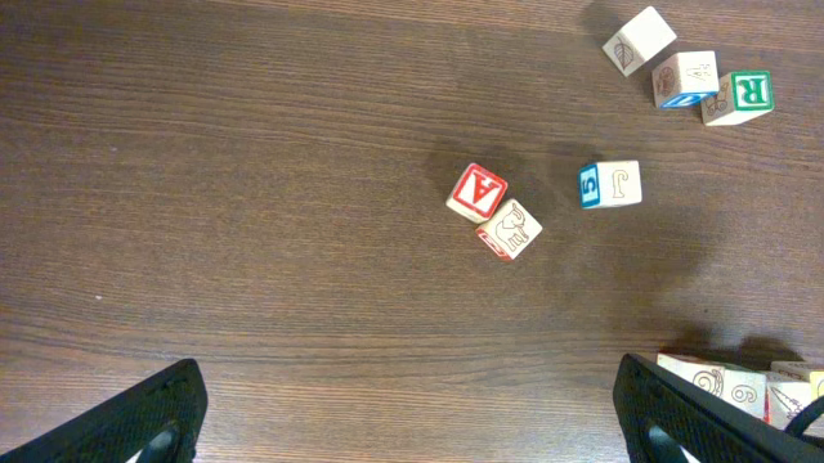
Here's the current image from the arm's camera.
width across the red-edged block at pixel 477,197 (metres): 0.03
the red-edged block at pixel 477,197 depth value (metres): 0.29
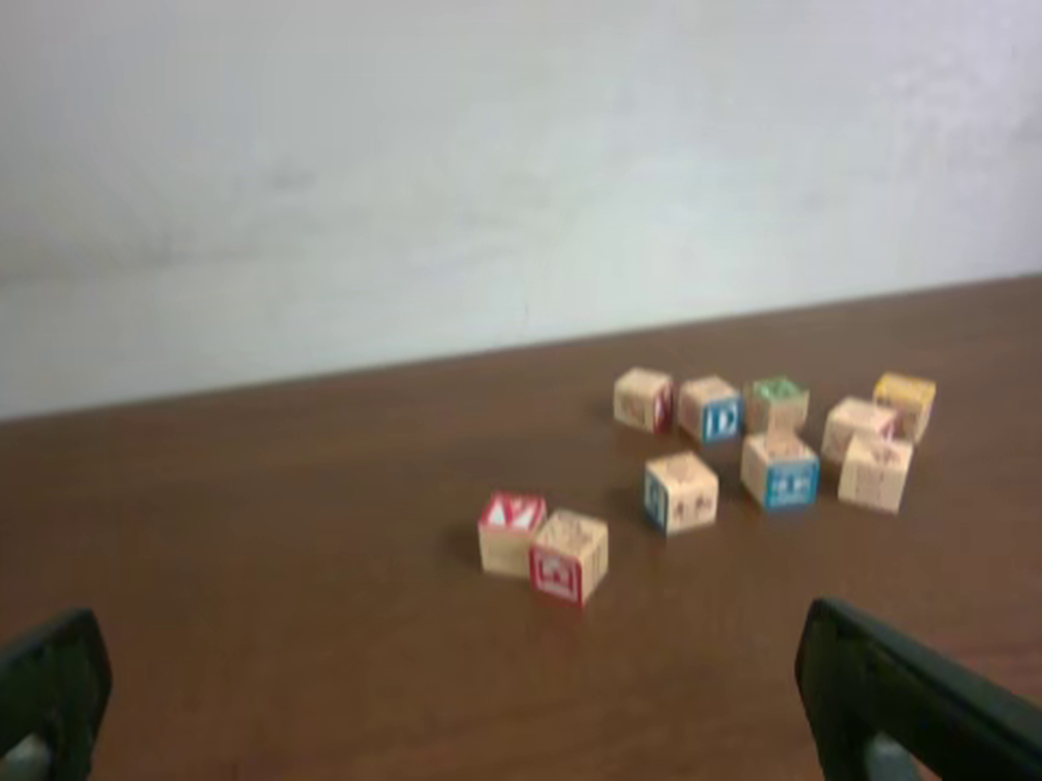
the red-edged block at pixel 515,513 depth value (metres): 0.38
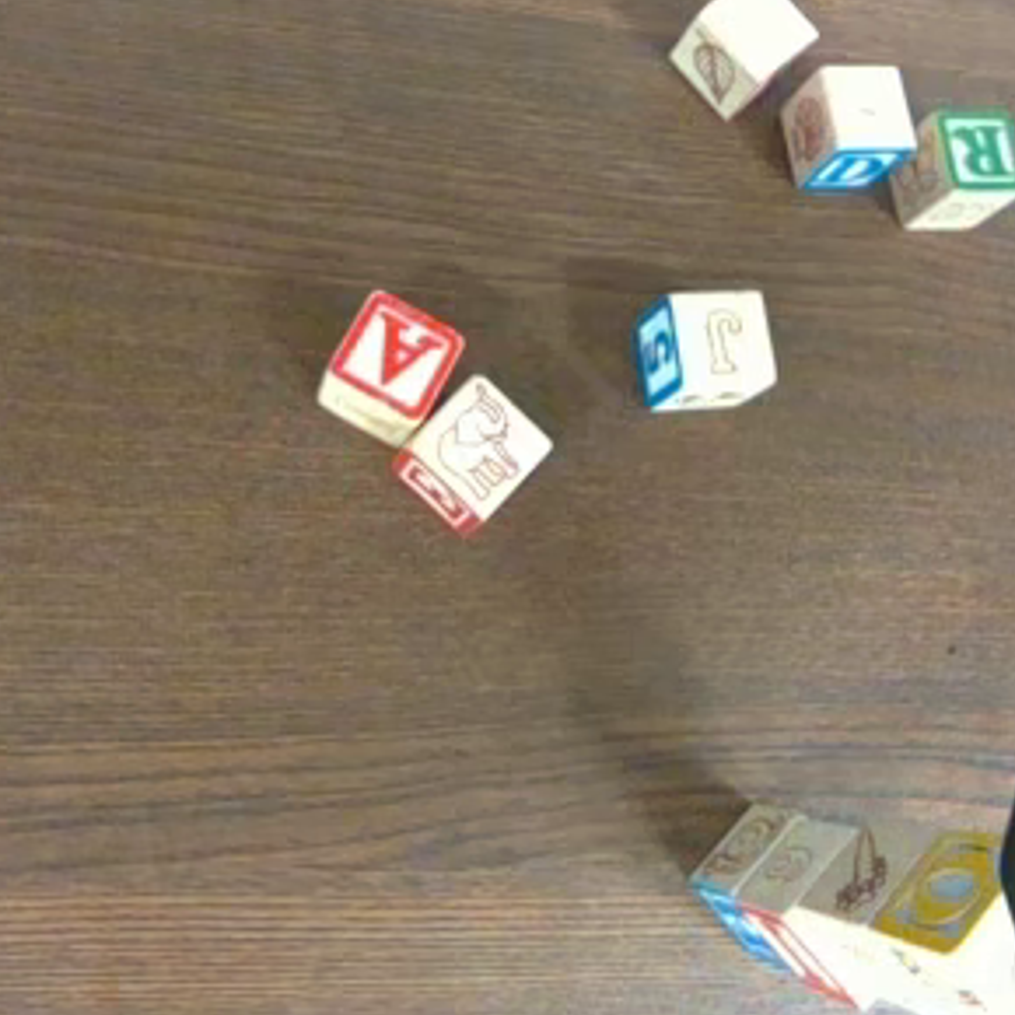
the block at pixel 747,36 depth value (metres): 0.37
